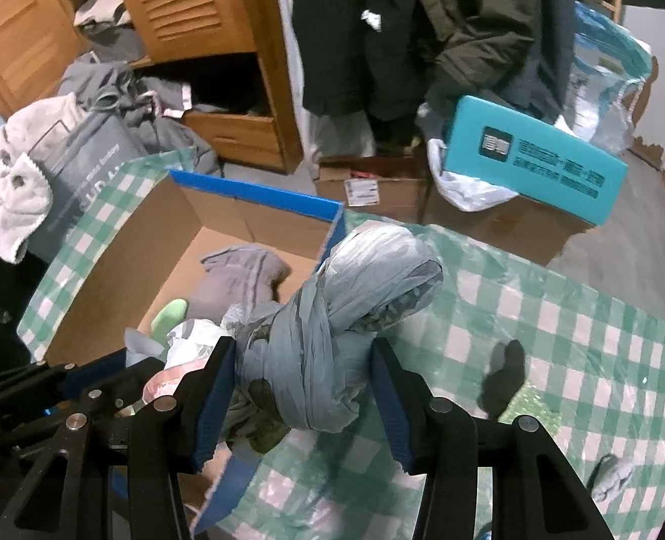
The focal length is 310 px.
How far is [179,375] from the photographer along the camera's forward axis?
12.0 centimetres

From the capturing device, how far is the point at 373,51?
1.464 feet

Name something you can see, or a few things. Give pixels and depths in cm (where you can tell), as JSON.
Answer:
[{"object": "table", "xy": [568, 325]}, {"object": "carton", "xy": [533, 164], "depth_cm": 41.3}]

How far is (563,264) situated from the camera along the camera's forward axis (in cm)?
73.1

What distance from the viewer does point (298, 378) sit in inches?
4.10

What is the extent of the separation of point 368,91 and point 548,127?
0.331 m

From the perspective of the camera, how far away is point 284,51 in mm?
621

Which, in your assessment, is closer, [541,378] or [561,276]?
[541,378]

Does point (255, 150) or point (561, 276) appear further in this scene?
point (255, 150)

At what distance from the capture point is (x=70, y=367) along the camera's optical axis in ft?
0.401

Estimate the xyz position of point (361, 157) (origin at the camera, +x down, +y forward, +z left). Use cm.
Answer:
(-29.7, 78.4, -8.0)

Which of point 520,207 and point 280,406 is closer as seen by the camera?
point 280,406

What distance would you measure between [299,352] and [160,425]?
54 millimetres

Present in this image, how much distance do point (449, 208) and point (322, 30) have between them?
0.428 metres

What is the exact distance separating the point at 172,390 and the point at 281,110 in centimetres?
78.8

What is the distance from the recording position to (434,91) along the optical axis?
1.403 ft

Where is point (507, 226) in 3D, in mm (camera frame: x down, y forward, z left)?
(-86, 551, -355)

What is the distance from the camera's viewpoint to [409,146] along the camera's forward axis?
811 millimetres
